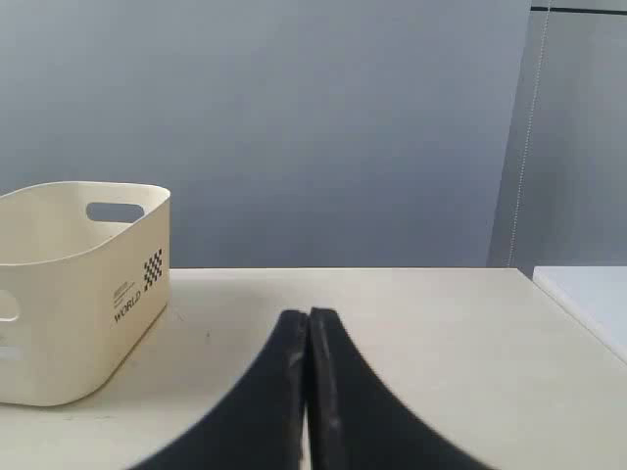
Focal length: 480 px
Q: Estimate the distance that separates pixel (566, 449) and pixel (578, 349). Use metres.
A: About 0.164 m
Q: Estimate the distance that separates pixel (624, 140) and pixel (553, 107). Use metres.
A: About 0.170 m
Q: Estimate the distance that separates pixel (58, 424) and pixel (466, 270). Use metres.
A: About 0.538 m
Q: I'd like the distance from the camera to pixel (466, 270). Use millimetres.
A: About 706 mm
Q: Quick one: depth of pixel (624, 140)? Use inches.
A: About 37.4 in
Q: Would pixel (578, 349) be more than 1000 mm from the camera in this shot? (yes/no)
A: No
